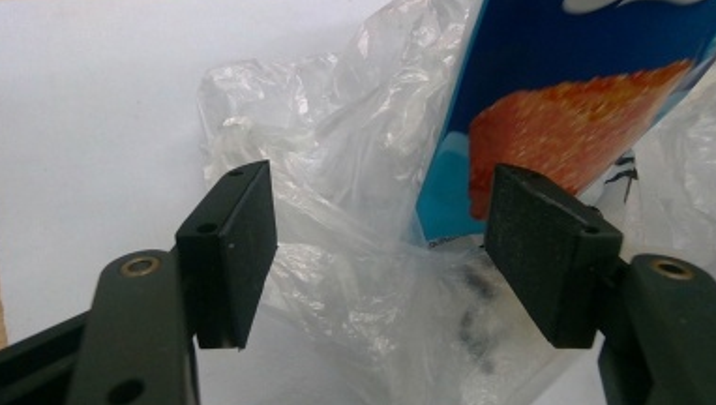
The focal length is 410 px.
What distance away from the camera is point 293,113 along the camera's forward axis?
10.16 inches

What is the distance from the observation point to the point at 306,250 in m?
0.202

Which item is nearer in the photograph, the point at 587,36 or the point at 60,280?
the point at 587,36

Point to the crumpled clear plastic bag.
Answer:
[351,259]

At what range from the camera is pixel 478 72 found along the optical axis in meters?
0.121

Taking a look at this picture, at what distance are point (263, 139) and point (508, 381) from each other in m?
0.180

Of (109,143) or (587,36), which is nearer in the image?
(587,36)

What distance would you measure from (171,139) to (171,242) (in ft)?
0.237

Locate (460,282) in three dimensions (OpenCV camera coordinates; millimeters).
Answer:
(52, 40, 206)

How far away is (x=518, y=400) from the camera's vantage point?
0.596ft

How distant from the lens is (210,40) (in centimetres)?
30.7

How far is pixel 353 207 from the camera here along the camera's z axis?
8.73 inches

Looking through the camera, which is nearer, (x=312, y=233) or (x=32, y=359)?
(x=32, y=359)

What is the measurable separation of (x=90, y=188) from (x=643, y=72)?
0.242 metres

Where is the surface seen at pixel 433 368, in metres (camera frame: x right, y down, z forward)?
(0.034, 0.075, 0.183)

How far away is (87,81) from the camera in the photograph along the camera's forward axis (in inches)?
10.03

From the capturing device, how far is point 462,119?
13.5 cm

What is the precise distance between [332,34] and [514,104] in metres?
0.255
